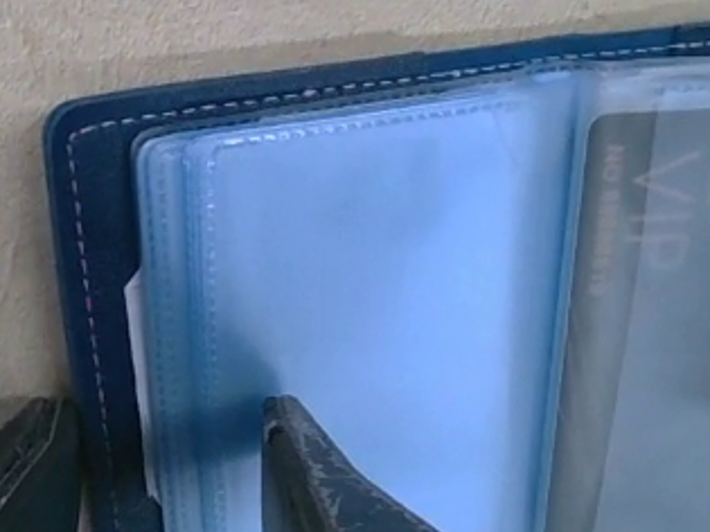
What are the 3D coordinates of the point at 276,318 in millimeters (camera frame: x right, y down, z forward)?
(-12, 8, 147)

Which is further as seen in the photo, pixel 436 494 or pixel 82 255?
pixel 436 494

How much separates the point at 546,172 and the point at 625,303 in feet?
0.086

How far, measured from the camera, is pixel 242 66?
140mm

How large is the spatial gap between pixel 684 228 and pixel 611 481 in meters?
0.047

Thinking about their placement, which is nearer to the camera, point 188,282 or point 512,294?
point 188,282

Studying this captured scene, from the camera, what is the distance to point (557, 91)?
152 millimetres

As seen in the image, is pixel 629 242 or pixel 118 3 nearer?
pixel 118 3

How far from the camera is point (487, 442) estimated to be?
0.560 feet

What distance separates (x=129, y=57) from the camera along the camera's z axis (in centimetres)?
13.2

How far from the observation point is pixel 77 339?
13.9 centimetres

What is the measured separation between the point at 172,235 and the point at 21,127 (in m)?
0.026

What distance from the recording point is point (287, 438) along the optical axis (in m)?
0.121

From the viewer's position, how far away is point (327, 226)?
145mm

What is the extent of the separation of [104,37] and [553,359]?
9.1 centimetres

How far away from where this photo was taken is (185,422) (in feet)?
0.485

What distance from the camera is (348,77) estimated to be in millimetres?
143

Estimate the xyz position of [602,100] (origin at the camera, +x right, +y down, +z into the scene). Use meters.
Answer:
(0.037, -0.025, 0.152)

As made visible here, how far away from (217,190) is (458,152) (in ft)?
0.123

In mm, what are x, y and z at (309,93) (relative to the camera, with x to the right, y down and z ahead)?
(-7, -25, 141)
